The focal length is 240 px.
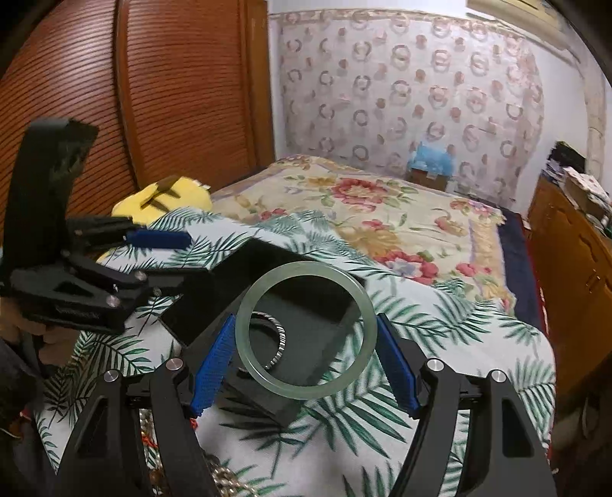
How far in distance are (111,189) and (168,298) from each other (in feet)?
2.597

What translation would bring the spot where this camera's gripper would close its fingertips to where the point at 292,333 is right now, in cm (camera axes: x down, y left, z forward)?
(3.5, 1.3, 8.5)

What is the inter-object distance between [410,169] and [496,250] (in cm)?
112.5

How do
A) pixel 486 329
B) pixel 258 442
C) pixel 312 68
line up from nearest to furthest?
pixel 258 442 → pixel 486 329 → pixel 312 68

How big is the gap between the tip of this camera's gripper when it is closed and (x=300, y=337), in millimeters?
91

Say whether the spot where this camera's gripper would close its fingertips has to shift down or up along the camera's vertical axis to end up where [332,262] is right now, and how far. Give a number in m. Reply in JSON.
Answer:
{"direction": "up", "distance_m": 0.030}

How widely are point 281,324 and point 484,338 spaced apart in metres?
0.215

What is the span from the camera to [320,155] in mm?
2103

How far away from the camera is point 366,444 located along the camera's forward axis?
5.19 inches

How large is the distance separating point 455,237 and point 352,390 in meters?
0.853

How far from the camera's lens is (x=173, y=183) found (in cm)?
67.4

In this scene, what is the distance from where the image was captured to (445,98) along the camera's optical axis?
1260 mm

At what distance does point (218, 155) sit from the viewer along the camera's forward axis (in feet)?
3.562

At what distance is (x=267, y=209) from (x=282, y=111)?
63.29 inches

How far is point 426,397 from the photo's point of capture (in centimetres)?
6.0

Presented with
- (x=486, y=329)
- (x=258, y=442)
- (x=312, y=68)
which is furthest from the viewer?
(x=312, y=68)

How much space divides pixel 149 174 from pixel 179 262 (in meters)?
0.753

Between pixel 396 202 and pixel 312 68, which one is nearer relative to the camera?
pixel 396 202

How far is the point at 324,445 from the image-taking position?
13.4 centimetres

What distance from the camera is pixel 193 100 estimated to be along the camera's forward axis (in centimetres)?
80.9

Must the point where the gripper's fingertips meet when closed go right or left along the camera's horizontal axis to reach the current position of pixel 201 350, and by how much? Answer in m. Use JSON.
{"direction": "left", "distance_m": 0.042}

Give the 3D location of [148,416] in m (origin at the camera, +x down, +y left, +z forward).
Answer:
(0.132, 0.129, 0.129)

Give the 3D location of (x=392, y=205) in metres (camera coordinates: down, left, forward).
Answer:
(-0.232, -0.393, 0.990)

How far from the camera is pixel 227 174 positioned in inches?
46.88

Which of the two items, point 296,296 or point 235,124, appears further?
point 235,124

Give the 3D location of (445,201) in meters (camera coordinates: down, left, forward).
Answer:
(-0.286, -0.715, 1.020)

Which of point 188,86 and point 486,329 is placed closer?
point 486,329
